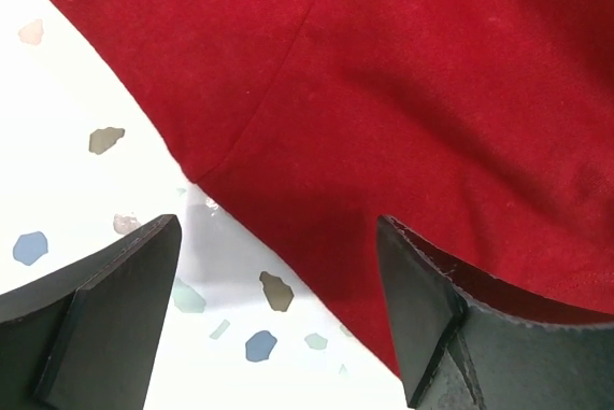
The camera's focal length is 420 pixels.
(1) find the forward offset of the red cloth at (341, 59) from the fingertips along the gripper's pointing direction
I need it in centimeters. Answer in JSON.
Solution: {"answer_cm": 4.8}
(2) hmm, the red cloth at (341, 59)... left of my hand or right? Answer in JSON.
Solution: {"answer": "right"}
